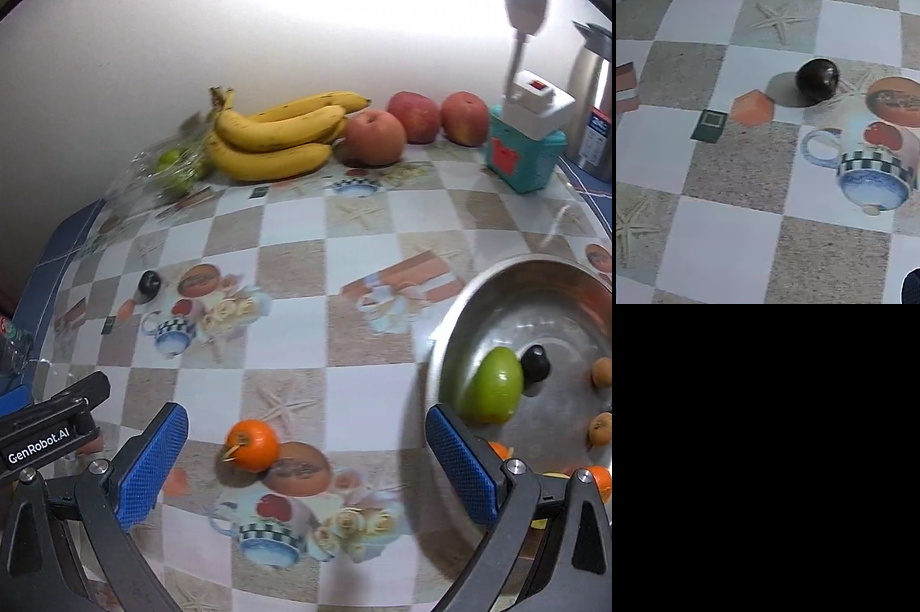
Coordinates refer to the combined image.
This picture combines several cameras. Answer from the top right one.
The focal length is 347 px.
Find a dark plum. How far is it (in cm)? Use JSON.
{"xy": [818, 90], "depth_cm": 22.0}
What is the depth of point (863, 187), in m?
0.207
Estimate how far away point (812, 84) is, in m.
0.220
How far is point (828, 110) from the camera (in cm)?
23.1
